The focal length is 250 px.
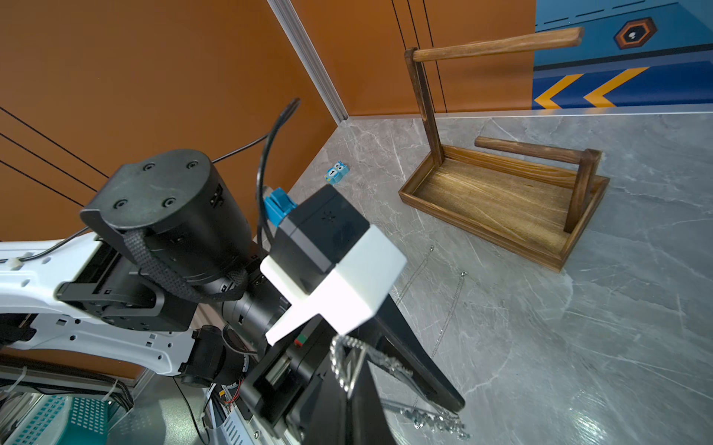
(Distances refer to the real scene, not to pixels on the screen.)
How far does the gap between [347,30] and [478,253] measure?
650mm

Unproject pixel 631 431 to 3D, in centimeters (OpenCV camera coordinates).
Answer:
(29.6, 20.9, 26.1)

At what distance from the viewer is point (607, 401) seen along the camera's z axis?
0.279m

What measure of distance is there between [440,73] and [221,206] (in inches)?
26.61

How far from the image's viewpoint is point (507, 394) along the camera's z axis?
32.1cm

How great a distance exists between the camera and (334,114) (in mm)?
964

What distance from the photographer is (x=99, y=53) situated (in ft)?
1.695

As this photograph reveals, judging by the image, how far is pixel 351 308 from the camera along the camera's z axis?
0.091 metres

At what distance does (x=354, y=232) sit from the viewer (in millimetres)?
99

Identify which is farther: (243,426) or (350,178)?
(350,178)

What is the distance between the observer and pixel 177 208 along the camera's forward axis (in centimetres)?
12.7

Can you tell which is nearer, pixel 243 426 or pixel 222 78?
pixel 243 426

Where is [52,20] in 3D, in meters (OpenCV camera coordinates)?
(-0.555, -0.344, 0.466)

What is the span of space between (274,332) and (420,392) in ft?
0.343

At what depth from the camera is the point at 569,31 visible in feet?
0.903

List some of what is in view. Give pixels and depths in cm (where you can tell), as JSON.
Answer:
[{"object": "silver necklace", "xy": [345, 358]}, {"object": "small blue owl toy", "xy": [337, 172], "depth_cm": 74.1}, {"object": "brown wooden jewelry display stand", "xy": [493, 201], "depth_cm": 47.9}]

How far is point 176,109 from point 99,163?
0.198m

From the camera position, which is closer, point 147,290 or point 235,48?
point 147,290
